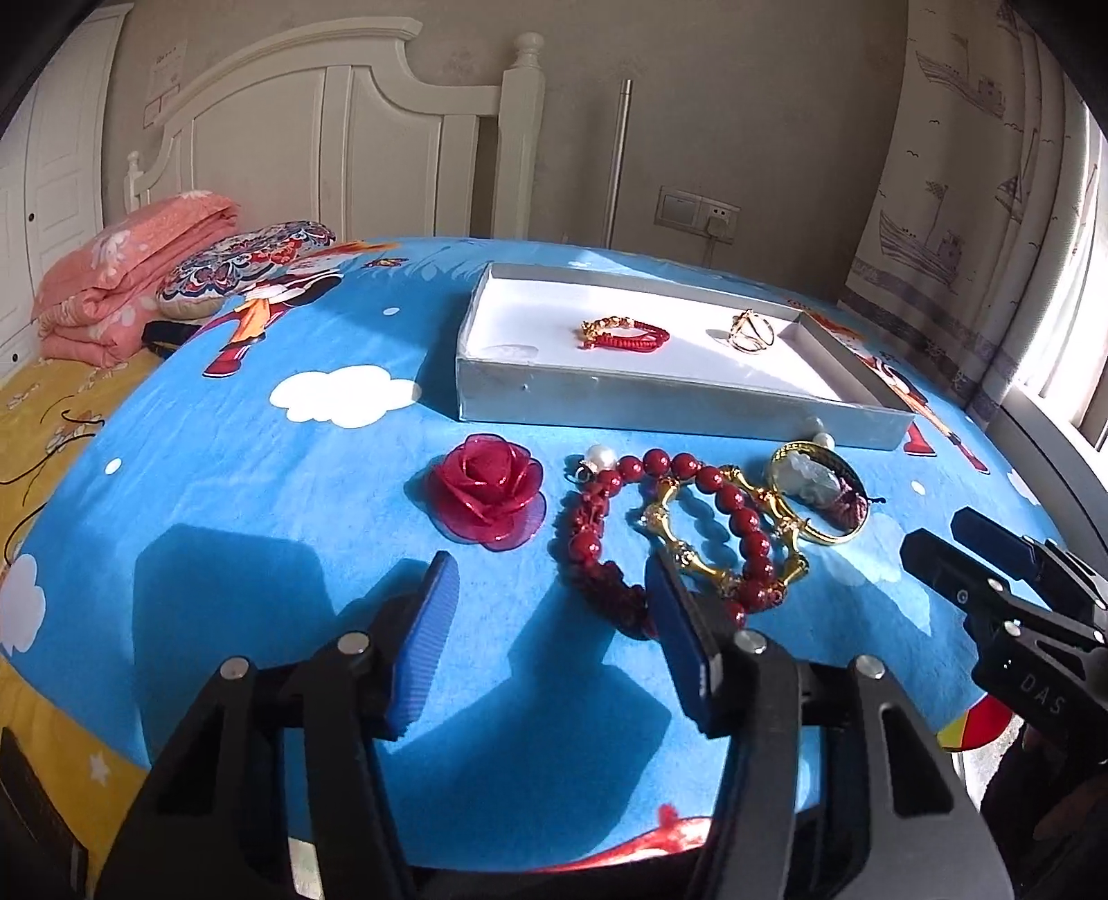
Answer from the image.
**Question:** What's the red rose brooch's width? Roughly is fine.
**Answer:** My estimate is 40 millimeters.

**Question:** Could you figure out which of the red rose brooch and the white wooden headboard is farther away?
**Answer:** That's the white wooden headboard.

